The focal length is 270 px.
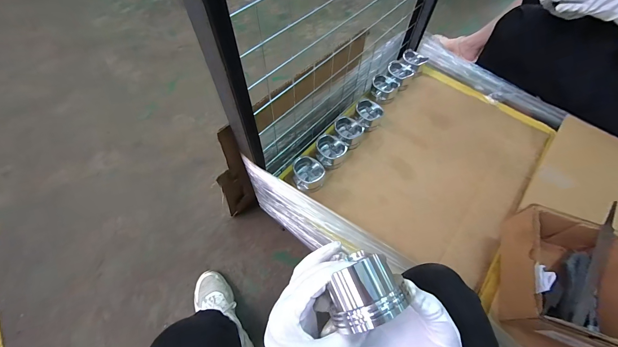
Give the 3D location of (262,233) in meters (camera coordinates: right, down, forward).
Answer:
(-0.149, 0.190, 0.871)

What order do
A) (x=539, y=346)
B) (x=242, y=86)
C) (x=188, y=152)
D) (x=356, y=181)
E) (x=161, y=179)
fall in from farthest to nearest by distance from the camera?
1. (x=188, y=152)
2. (x=161, y=179)
3. (x=356, y=181)
4. (x=539, y=346)
5. (x=242, y=86)

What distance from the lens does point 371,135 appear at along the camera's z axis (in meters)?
0.75

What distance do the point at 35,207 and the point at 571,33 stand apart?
1.63 metres

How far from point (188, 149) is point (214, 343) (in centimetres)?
87.5

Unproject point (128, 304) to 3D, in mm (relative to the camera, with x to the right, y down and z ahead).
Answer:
(-493, 358, 746)

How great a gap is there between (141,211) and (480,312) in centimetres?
92.0

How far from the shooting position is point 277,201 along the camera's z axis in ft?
1.98

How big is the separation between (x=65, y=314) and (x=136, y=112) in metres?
0.74

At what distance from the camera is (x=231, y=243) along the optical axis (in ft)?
2.81

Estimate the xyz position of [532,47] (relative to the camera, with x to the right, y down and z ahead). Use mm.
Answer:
(619, -349, 765)

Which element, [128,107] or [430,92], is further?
[128,107]

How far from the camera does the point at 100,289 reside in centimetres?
75.9

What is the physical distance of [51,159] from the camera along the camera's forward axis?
1001 millimetres

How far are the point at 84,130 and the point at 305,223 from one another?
3.359ft

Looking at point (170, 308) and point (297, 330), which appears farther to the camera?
point (170, 308)

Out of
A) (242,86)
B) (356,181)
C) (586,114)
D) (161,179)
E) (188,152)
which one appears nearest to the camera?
(242,86)

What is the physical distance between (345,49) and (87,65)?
1.25 m

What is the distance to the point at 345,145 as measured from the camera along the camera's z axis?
68.4 cm

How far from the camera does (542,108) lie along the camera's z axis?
2.511 ft

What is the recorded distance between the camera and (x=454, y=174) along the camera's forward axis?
67.7 centimetres

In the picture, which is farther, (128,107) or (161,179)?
(128,107)

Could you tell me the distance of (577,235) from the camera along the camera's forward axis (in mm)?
484
